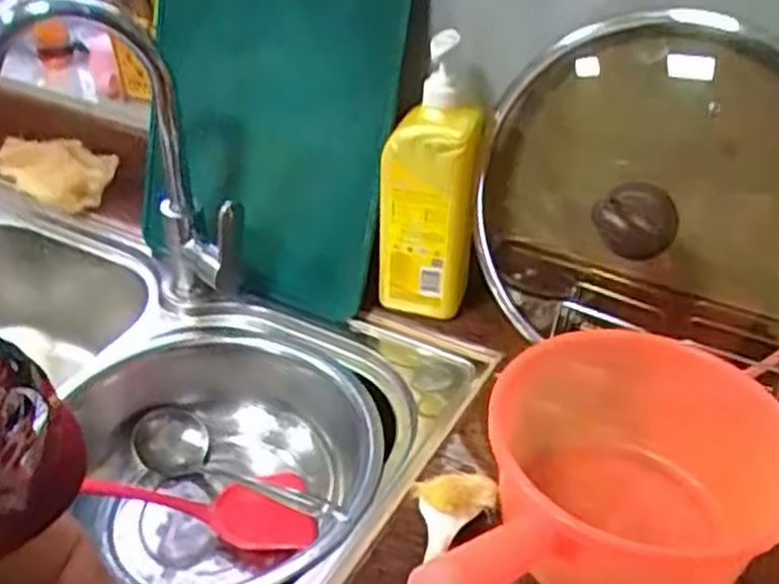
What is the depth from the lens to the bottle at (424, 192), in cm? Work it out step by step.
Edge pixels: (448, 28), (415, 315)
Real size parallel to the image plane ≈ 26.9 cm
Size in pixels = √((448 − 415)² + (315 − 28)²) = 289 px
Focal length ≈ 800 px
Depth = focal length × real size / size in pixels = 800 × 26.9 / 289 = 74.5 cm
